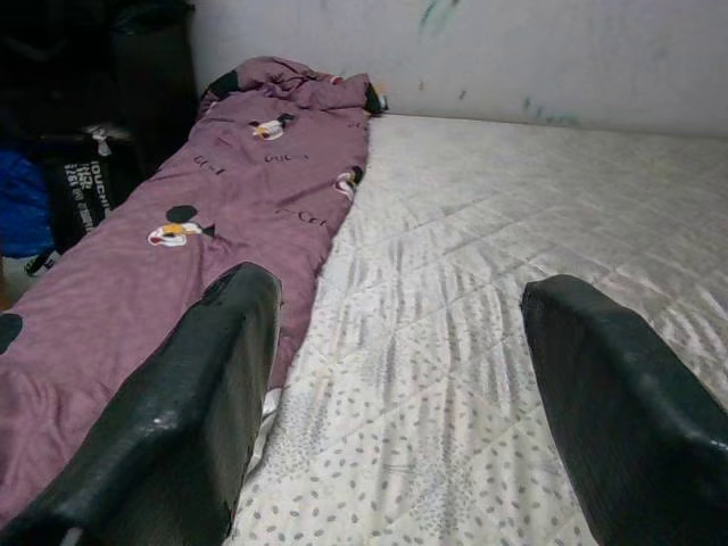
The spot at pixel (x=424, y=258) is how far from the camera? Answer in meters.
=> 0.777 meters
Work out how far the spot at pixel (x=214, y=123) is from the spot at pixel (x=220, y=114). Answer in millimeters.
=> 66 millimeters
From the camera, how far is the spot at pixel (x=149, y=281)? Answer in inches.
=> 26.8 inches
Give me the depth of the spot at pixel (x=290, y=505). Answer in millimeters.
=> 437 millimeters
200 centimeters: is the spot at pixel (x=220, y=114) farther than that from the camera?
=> no
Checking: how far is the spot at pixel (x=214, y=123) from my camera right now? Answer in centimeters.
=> 116.3 centimeters
